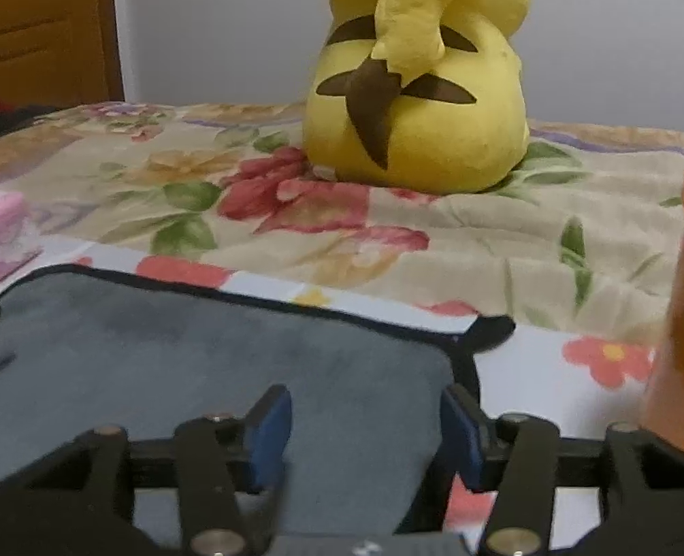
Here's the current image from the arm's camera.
Relative to the camera, the point at (86, 417) sits at a depth of 19.8cm.
From the viewpoint of this photo, the point at (278, 237) is 42.1cm away.
From the lens, the point at (465, 514) is about 17.2cm away.
The distance from the camera to the point at (594, 169) is 53.9cm.
A straight line from the point at (86, 417) to the point at (378, 63) would be 36.1cm long.
From the point at (484, 473) to the point at (278, 237) it is 34.9cm.
Between the point at (670, 67) and the point at (484, 473), the object deeper in the scene is the point at (670, 67).
